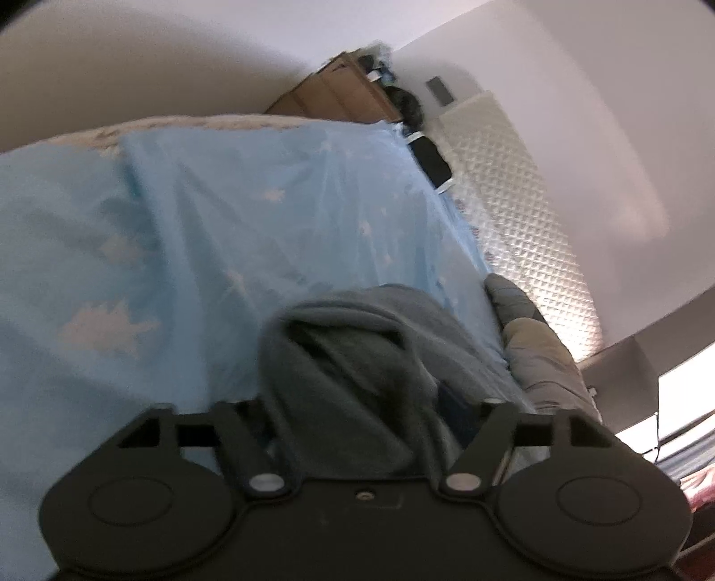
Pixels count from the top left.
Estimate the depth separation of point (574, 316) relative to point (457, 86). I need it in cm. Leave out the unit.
26

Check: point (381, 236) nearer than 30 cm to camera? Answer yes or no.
no

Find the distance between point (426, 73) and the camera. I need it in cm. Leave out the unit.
148

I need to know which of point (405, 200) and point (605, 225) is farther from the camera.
point (605, 225)

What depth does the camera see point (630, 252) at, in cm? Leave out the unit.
154

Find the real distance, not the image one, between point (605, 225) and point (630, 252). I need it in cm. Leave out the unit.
26

